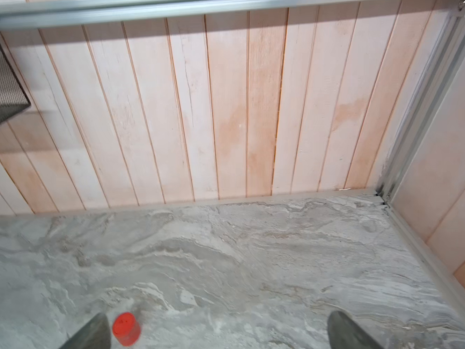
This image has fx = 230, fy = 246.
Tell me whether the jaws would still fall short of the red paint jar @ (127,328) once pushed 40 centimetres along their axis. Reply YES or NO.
NO

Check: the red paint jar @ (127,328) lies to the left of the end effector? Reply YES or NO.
YES

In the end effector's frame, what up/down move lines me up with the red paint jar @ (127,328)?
down: 23.2 centimetres

